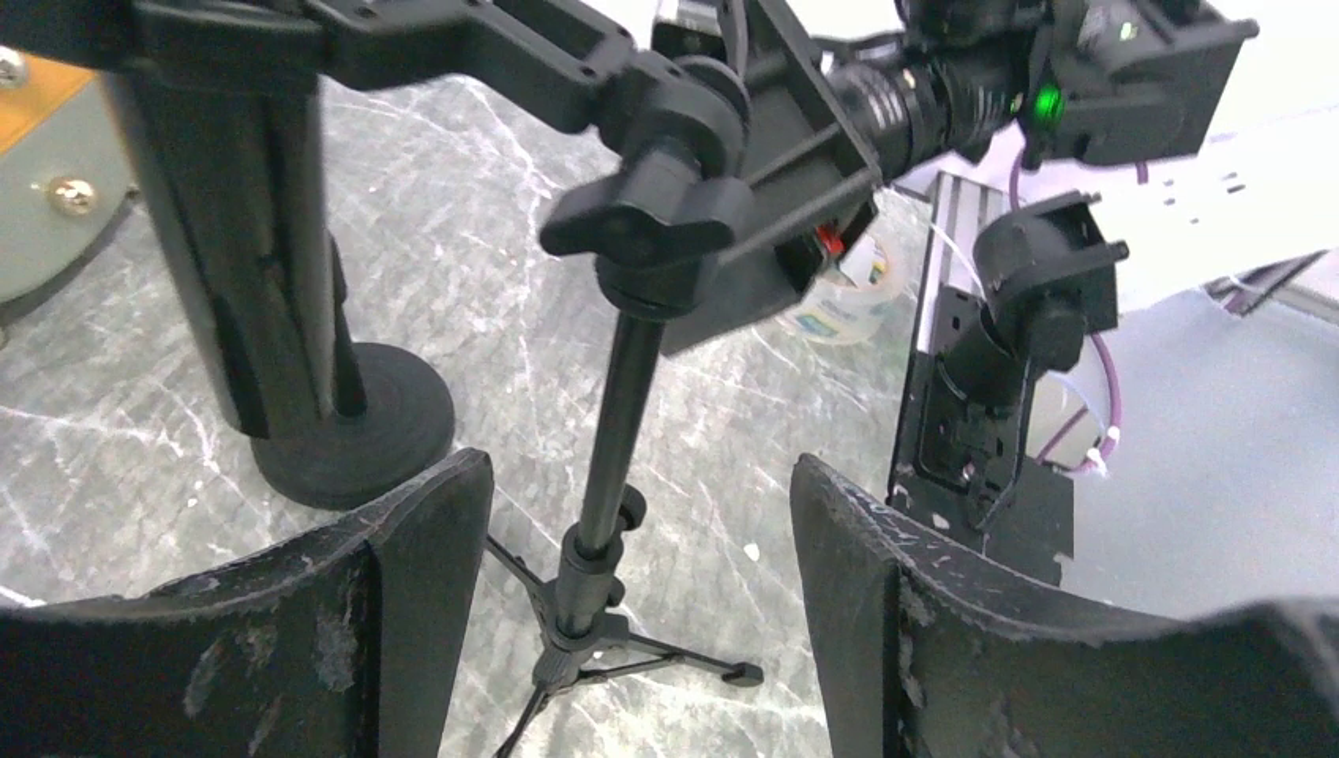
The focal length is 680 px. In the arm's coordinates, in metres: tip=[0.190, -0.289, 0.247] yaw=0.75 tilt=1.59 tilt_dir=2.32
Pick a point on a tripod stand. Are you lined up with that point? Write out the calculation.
Tripod stand: pixel (583, 630)
Spot straight below the gripper: (568, 730)
Offset right in the picture: about -0.002 m
Offset up in the picture: about 0.011 m
Picture right, in the arm's axes = (cos(yaw), sin(yaw)) = (cos(0.75), sin(0.75)) = (0.732, 0.682)
Picture up, in the arm's axes = (-sin(yaw), cos(yaw)) = (-0.682, 0.732)
Move = offset right * picture right + offset up * picture up = -0.002 * (0.732, 0.682) + 0.011 * (-0.682, 0.732) = (-0.009, 0.007) m
New position = tip + move = (0.190, -0.289) + (-0.009, 0.007) = (0.181, -0.282) m
Length of the move = sqrt((-0.009)^2 + 0.007^2) = 0.011 m
Lined up (within 0.02 m)? 0.011 < 0.02, so yes
